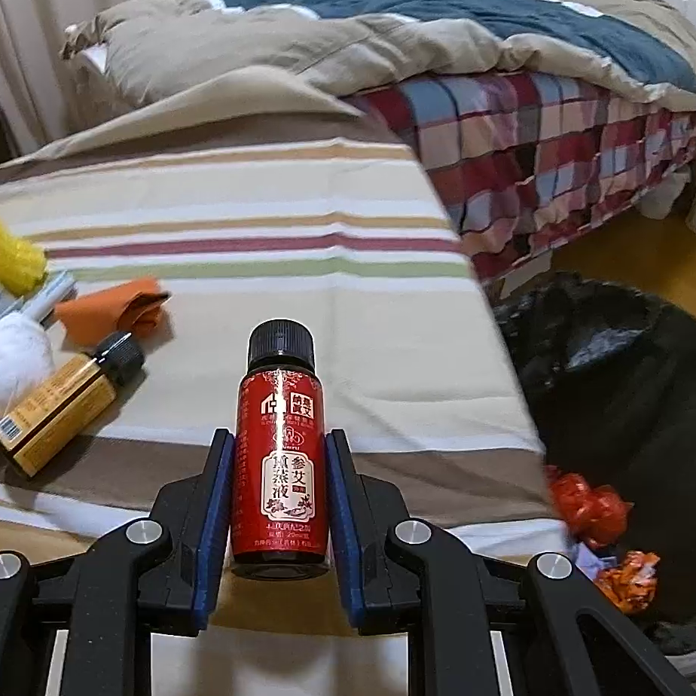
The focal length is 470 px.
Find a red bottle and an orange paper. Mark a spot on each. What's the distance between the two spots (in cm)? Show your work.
Red bottle: pixel (281, 515), depth ≈ 9.6 cm
Orange paper: pixel (130, 304), depth ≈ 18.9 cm
Gap across the image ≈ 8.2 cm
Depth gap = 18.9 − 9.6 = 9.3 cm
Total distance = √(gap across the image² + depth gap²) = √(8.2² + 9.3²) = 12.4 cm
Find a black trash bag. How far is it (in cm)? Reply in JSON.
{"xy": [641, 403], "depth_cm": 28.3}
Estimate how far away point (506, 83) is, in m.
0.520
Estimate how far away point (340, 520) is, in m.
0.086
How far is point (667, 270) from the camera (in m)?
1.068
